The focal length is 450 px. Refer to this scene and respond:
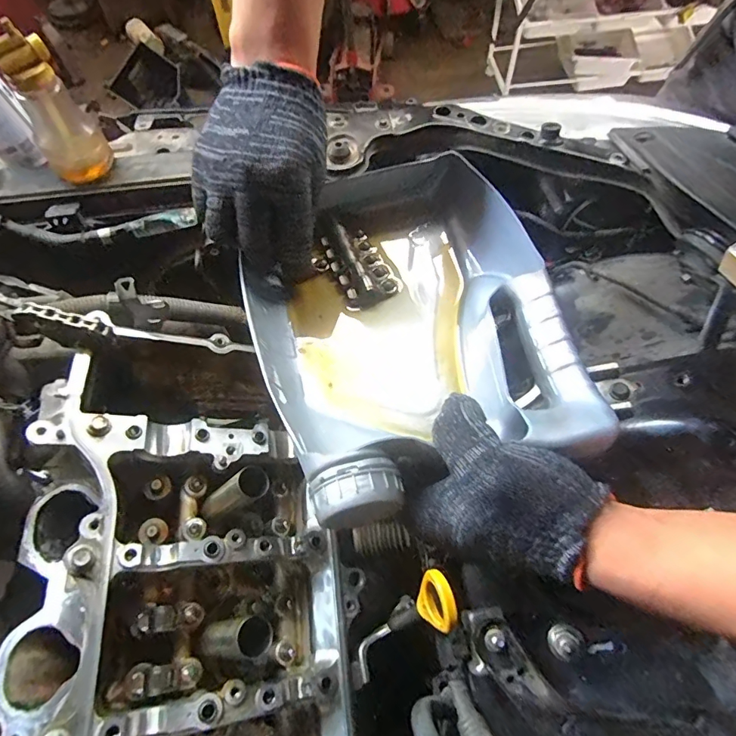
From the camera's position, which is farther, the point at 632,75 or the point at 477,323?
the point at 632,75

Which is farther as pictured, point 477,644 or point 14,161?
point 14,161

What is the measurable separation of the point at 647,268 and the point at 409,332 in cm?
31.8

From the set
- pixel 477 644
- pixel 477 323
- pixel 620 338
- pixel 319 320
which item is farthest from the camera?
pixel 620 338

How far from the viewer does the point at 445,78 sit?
6.410 feet

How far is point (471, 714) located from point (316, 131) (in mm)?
406

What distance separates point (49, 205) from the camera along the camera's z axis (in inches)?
21.80

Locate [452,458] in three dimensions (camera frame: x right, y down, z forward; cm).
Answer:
(4.4, 4.7, 23.6)

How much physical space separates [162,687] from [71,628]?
94mm

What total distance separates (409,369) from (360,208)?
6.81 inches

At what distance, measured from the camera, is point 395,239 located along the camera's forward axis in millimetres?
435

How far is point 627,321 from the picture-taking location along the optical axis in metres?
0.471

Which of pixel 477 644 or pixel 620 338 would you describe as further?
pixel 620 338

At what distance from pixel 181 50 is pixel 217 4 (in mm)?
446

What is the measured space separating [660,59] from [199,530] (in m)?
2.223

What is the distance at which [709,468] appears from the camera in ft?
0.951

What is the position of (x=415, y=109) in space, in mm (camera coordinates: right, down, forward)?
(62, -333, 583)

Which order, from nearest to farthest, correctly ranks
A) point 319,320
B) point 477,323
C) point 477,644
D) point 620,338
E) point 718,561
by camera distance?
1. point 718,561
2. point 477,644
3. point 477,323
4. point 319,320
5. point 620,338

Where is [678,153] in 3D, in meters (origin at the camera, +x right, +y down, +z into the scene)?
(0.349, -0.241, 0.506)

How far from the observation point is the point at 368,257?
41.2 centimetres

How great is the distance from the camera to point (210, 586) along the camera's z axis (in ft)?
1.333

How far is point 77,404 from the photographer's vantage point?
36.2 cm

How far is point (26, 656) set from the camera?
0.347 metres
